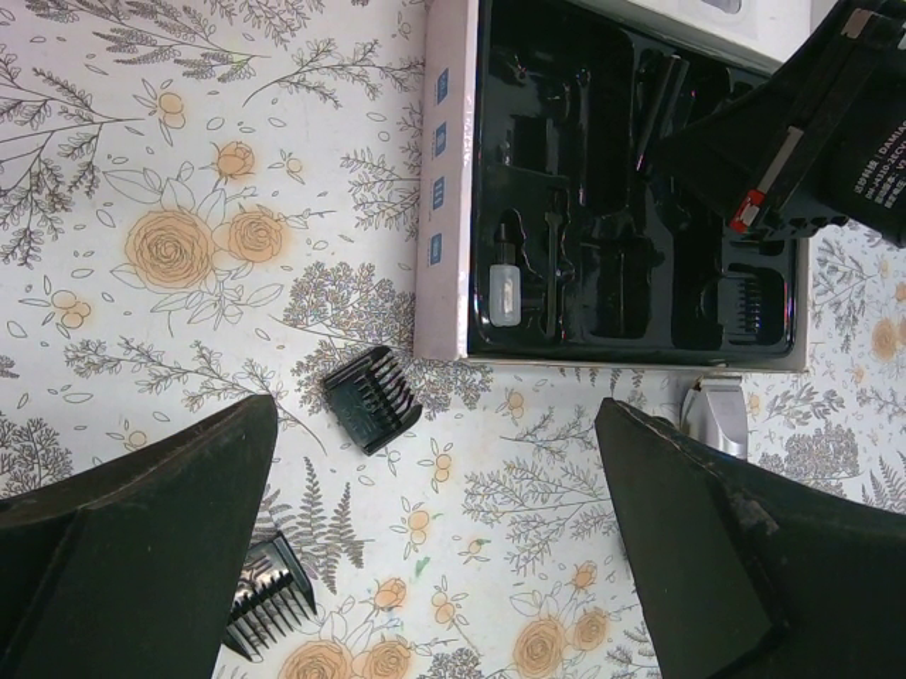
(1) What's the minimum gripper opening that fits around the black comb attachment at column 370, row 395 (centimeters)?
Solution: 4.3 cm
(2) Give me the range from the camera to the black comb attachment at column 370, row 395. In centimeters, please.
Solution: 30.3 cm
